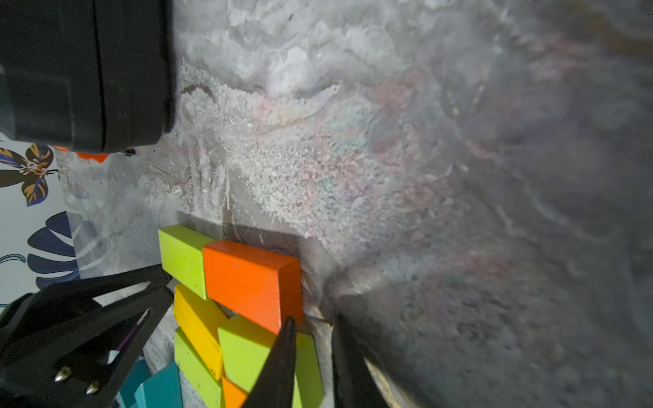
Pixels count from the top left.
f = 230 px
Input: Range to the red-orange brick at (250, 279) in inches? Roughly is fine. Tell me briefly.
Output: The camera is 4 in from the red-orange brick at (250, 279).
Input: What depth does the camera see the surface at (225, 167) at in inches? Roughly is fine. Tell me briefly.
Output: 5 in, roughly.
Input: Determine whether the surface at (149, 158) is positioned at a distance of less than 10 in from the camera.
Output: yes
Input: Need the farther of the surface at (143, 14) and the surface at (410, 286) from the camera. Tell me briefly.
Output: It's the surface at (143, 14).
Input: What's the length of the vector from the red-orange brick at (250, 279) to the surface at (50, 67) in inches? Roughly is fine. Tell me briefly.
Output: 5 in
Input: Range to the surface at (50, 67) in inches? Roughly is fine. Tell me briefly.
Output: Close to 4 in.
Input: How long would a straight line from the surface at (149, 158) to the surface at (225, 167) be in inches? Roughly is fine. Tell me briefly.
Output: About 4 in.
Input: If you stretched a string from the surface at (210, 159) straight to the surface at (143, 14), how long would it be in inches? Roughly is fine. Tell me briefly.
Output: The distance is about 3 in.
